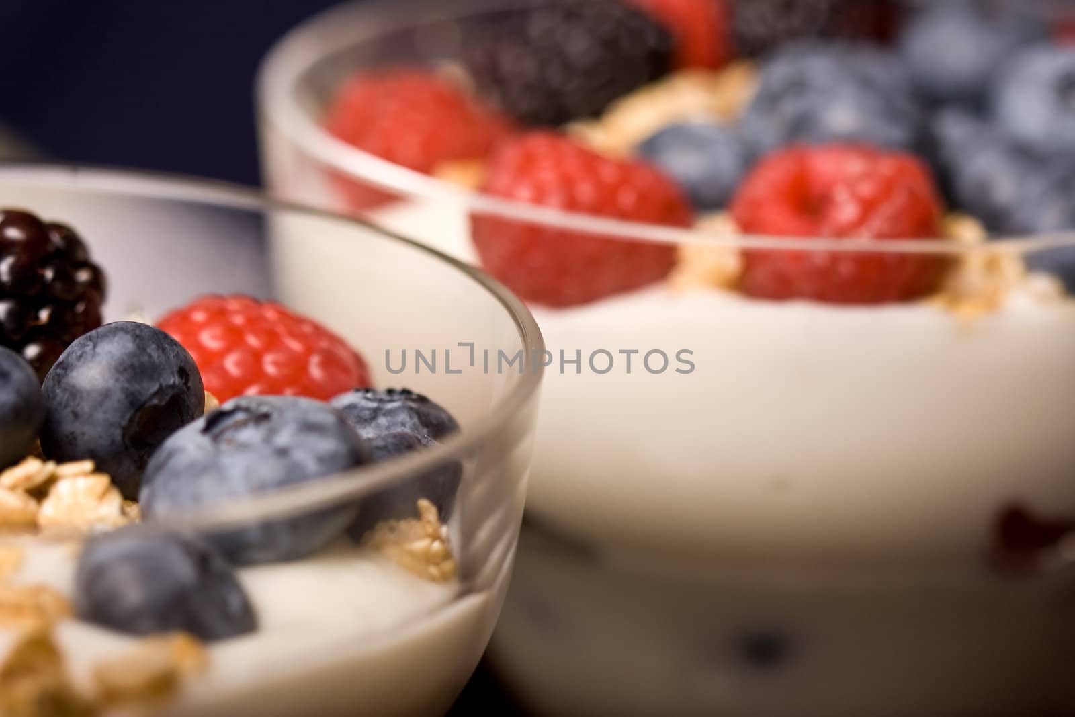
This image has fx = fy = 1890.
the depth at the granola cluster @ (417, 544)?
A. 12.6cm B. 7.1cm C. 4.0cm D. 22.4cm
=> A
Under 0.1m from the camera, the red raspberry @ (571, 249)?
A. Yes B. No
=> B
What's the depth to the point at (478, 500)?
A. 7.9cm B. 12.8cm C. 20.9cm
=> B
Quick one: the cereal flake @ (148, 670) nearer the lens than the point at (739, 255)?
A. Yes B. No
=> A
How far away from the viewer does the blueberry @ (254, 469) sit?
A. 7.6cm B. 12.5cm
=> B
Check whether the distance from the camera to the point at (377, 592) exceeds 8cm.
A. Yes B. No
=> A
